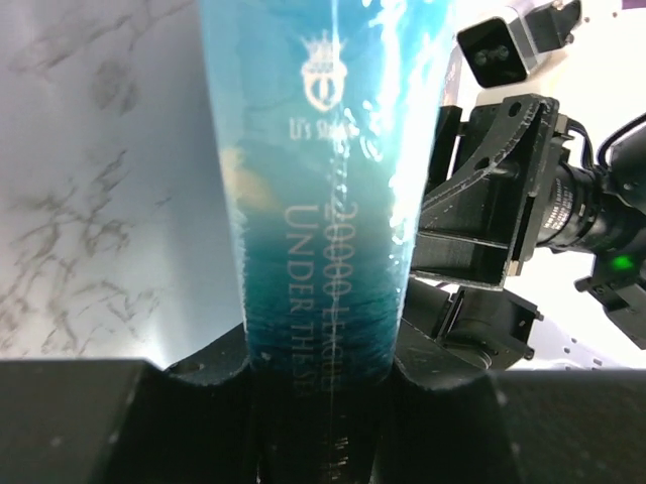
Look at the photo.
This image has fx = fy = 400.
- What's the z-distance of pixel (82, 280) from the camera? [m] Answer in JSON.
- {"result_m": 0.113}
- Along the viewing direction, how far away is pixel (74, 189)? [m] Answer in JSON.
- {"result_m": 0.102}
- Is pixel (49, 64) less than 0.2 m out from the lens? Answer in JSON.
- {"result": true}
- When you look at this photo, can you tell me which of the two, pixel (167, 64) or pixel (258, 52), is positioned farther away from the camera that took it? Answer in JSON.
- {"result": "pixel (167, 64)"}
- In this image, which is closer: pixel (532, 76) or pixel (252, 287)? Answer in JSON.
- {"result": "pixel (252, 287)"}
